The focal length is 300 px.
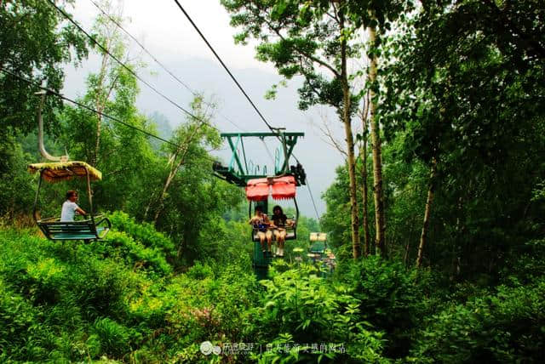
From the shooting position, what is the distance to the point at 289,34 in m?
10.7

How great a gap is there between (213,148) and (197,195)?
13.5ft

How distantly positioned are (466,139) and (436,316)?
286 centimetres

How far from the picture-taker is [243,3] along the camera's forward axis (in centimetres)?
1048

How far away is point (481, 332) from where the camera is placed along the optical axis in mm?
4027

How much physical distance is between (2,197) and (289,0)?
1613 centimetres

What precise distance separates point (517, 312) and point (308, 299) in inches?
115

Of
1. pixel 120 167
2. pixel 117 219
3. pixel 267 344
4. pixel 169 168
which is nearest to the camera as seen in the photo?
pixel 267 344

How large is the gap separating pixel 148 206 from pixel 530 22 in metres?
22.8

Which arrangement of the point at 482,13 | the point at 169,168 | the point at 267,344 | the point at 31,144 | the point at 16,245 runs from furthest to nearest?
1. the point at 31,144
2. the point at 169,168
3. the point at 16,245
4. the point at 267,344
5. the point at 482,13

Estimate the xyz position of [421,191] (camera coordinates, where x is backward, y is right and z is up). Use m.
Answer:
(-17.88, 8.80, -0.58)

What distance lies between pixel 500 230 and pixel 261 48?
13206 millimetres

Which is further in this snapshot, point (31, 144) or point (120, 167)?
point (31, 144)

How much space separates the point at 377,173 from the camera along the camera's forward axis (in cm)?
871

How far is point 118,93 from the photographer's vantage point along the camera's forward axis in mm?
17688

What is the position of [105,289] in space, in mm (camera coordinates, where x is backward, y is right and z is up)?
(-7023, -3893, -2506)

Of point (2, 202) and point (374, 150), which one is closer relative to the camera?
point (374, 150)

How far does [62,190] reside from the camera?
19.9m

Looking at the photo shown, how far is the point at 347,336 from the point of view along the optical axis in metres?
3.75

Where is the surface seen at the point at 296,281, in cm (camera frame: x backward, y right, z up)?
(-394, 32, -129)

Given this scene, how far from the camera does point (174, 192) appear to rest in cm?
2486

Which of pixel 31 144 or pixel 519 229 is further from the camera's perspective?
pixel 31 144

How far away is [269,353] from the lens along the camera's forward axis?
11.4ft
